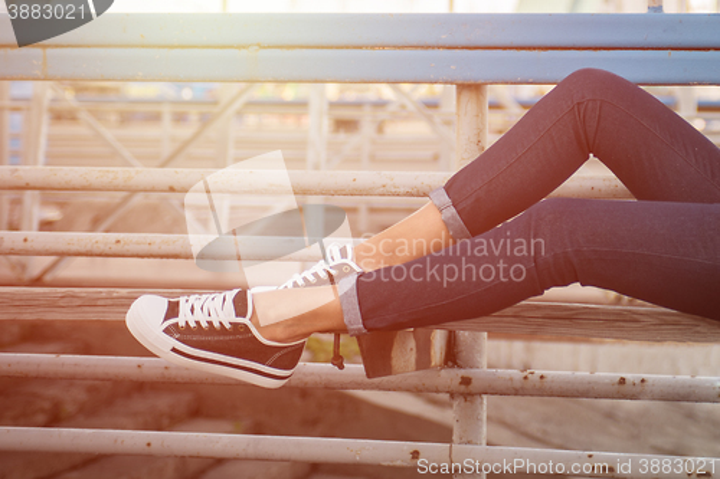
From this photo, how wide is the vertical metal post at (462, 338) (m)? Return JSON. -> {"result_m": 0.053}
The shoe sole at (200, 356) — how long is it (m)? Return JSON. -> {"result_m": 0.264}
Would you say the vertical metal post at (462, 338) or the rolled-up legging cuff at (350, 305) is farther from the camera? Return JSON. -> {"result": "vertical metal post"}
